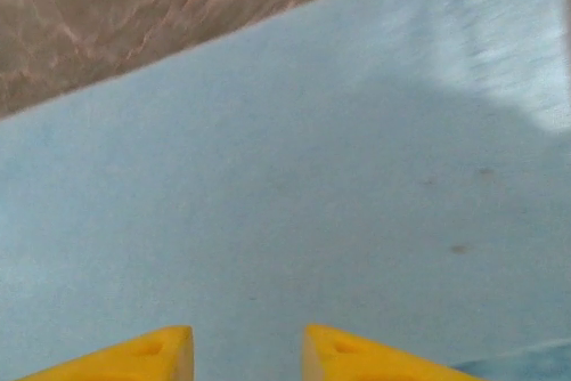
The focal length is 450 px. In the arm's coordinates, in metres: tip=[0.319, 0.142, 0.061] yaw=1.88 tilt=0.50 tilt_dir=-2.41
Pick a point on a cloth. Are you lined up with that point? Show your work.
Cloth: at (368, 163)
Where the gripper would land: (280, 293)
Error right in the picture ~ 0.026 m
Error up in the picture ~ 0.039 m
Picture right, in the arm's axes = (cos(yaw), sin(yaw)) = (cos(1.88), sin(1.88)) = (-0.304, 0.953)
Picture up, in the arm's axes = (-sin(yaw), cos(yaw)) = (-0.953, -0.304)
Move = error right * picture right + error up * picture up = 0.026 * (-0.304, 0.953) + 0.039 * (-0.953, -0.304) = (-0.045, 0.013) m
Target = tip + move = (0.319, 0.142) + (-0.045, 0.013) = (0.274, 0.155) m
Length of the move = sqrt((-0.045)**2 + 0.013**2) = 0.047 m
Lined up (within 0.02 m)? 0.047 >= 0.02, so no
